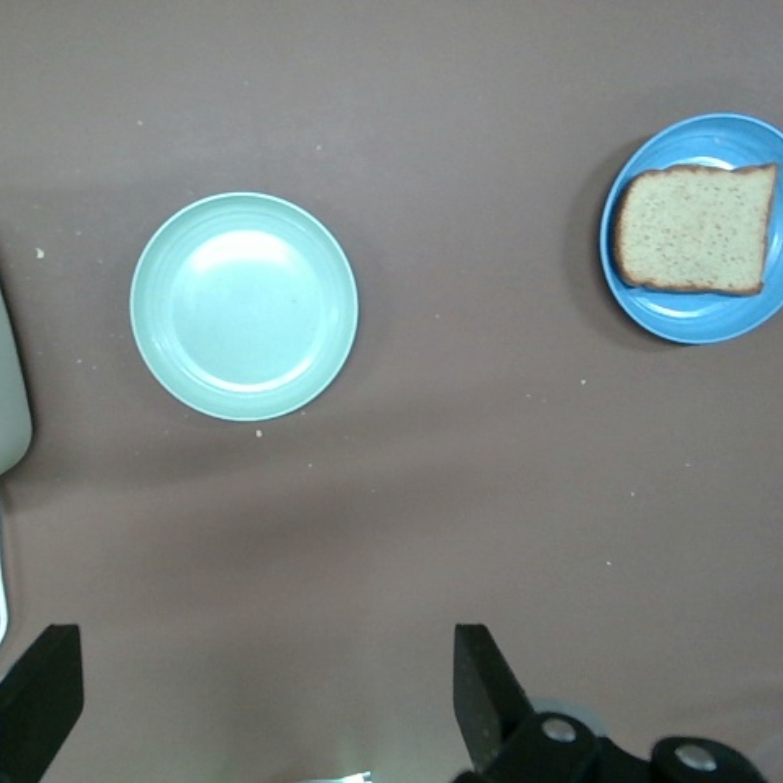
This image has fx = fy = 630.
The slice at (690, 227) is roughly 14 cm across.
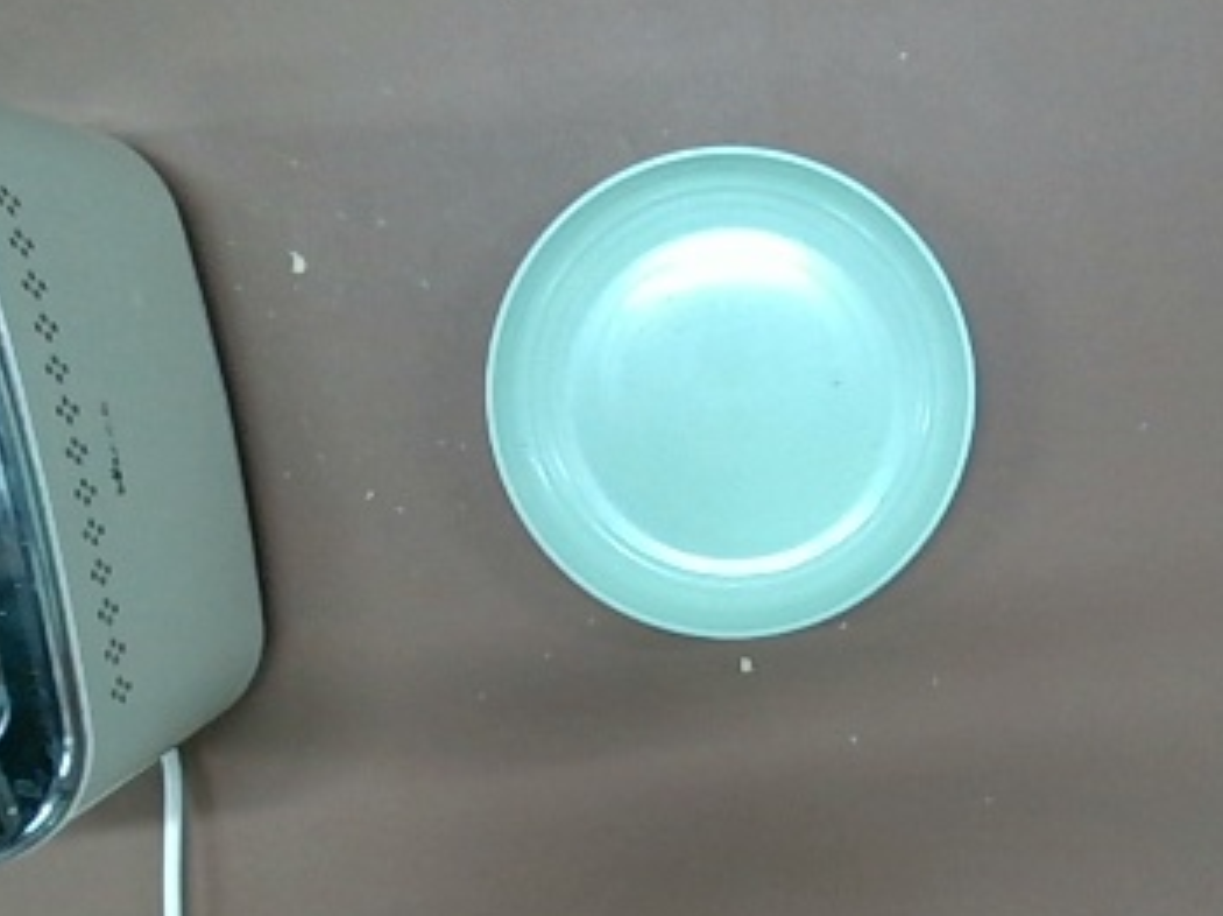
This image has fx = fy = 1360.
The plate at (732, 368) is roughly 20 cm across.
